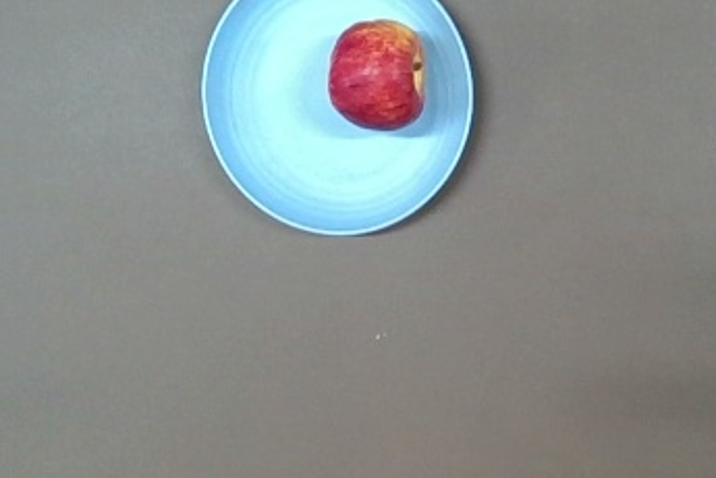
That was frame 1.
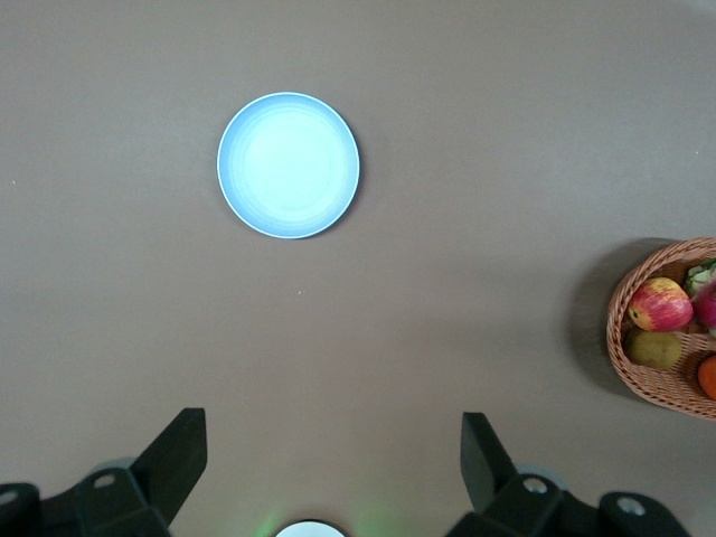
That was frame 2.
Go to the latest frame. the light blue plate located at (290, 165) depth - 62.0 centimeters
